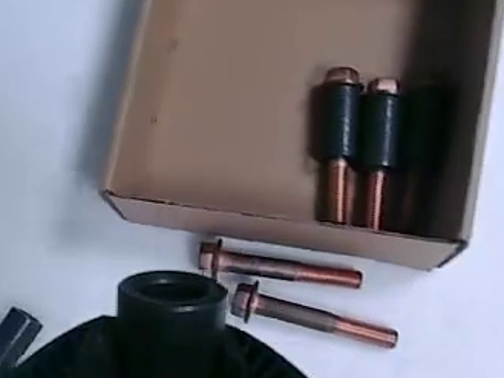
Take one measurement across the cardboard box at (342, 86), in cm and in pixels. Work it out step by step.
Physical span ~ 14.7 cm
Edges: (131, 55), (489, 108)
Span in the image = sqrt((489 - 131)**2 + (108 - 55)**2) = 362 px
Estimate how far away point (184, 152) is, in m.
0.337
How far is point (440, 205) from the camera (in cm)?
29.4
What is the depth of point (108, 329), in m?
0.133
